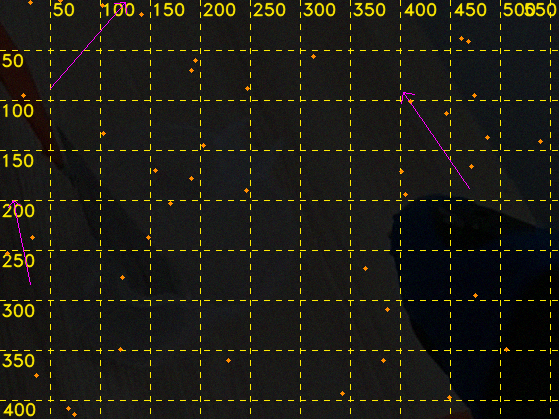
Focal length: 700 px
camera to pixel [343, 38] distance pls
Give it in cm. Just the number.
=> 57.8
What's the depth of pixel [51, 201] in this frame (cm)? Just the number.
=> 35.5
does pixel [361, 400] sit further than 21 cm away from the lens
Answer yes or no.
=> yes
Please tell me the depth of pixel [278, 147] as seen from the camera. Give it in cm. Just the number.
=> 34.3
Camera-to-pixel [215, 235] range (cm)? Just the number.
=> 39.8
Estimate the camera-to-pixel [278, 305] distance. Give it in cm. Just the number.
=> 39.7
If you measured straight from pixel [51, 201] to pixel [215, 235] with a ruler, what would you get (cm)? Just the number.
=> 9.5
